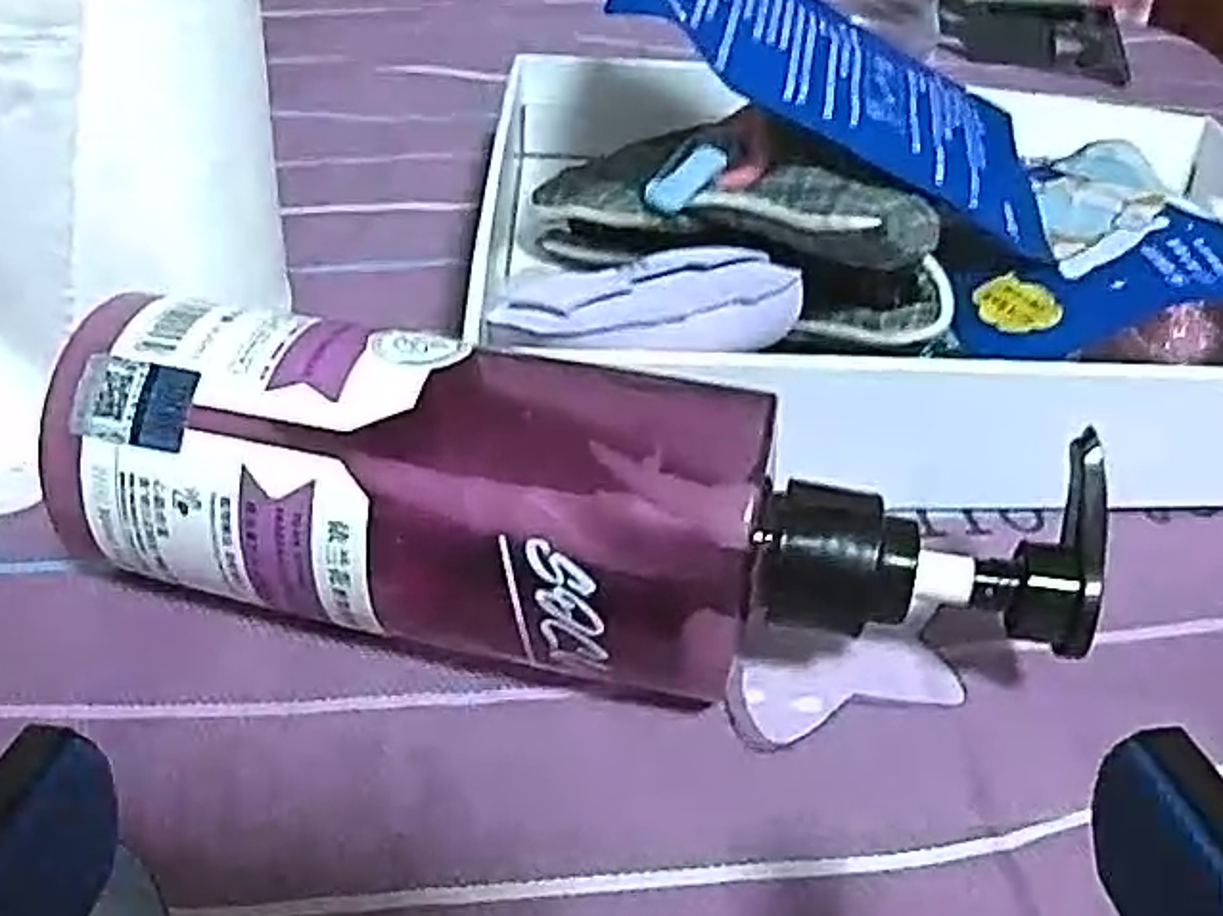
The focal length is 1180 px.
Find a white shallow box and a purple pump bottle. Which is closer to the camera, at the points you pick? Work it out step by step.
White shallow box: pixel (932, 428), depth ≈ 24.4 cm
Purple pump bottle: pixel (591, 524), depth ≈ 18.4 cm
Compare the depths: 18.4 < 24.4
Answer: purple pump bottle
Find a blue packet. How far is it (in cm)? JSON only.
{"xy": [771, 39], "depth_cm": 28.9}
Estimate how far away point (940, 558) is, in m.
0.200
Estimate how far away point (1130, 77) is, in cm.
56.1
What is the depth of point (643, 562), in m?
0.183
